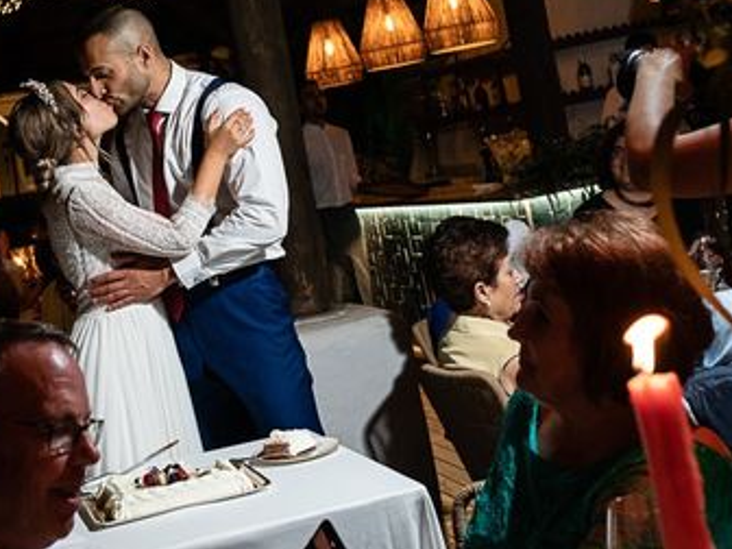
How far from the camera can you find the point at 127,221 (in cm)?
407

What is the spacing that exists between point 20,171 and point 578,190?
1370 cm

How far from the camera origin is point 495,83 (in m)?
13.4

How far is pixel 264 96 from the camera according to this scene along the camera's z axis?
604 cm

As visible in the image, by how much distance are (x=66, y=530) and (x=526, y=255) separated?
0.77m

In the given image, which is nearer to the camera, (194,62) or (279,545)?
(279,545)

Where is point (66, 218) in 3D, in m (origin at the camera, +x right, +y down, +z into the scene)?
(-0.85, -0.16, 4.13)

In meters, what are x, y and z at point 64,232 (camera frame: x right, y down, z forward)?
(-0.86, -0.12, 4.16)

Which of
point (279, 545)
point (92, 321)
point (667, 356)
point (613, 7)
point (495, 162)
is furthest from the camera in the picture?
point (613, 7)

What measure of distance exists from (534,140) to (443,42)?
935 millimetres

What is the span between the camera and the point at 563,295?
83.7 inches

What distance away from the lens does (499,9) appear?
1329cm

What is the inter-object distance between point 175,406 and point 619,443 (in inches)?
84.0

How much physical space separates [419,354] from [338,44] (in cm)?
614

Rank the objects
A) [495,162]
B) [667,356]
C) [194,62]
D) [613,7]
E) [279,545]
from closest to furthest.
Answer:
[667,356] → [279,545] → [495,162] → [613,7] → [194,62]

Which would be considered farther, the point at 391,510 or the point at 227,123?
the point at 227,123

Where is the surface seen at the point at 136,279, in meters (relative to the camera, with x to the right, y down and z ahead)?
(-0.65, 0.02, 4.13)

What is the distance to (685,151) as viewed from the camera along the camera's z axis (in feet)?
6.07

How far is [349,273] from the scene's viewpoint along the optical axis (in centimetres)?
1091

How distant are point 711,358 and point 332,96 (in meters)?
12.1

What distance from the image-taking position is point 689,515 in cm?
93

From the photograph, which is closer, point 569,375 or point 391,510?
point 569,375

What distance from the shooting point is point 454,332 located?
422 cm
